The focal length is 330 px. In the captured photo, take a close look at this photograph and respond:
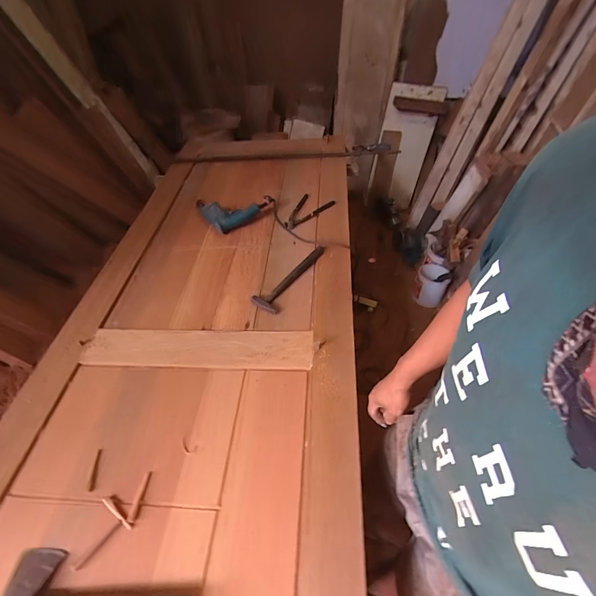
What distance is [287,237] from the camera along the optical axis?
3.712ft

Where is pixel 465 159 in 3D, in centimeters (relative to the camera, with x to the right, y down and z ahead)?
(110.1, -90.8, 214.1)

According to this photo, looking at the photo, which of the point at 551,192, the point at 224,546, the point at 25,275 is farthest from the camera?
the point at 25,275

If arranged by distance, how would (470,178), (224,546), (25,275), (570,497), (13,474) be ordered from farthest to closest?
1. (470,178)
2. (25,275)
3. (13,474)
4. (224,546)
5. (570,497)

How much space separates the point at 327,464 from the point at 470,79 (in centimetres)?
271.3

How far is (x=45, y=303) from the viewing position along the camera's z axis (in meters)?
1.186

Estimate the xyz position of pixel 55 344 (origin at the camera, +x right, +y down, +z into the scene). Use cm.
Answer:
(-65.1, 12.6, 87.6)

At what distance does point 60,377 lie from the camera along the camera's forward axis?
84.0 cm

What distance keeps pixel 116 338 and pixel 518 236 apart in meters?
0.937

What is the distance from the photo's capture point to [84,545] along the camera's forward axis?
1.945ft

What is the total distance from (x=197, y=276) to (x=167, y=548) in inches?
27.41

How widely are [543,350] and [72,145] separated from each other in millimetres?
1821

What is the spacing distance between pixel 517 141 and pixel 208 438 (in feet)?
7.412

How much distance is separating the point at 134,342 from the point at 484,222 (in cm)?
201.6

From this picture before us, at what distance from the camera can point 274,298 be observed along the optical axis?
3.057 feet

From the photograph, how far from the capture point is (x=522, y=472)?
242mm

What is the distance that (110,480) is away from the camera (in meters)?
0.662

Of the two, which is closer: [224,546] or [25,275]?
[224,546]

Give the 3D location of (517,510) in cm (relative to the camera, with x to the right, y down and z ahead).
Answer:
(16.8, 16.3, 25.0)

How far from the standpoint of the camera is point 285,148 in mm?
1573

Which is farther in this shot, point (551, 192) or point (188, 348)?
point (188, 348)

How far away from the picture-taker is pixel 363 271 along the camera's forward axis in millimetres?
2110

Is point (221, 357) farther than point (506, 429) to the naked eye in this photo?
Yes
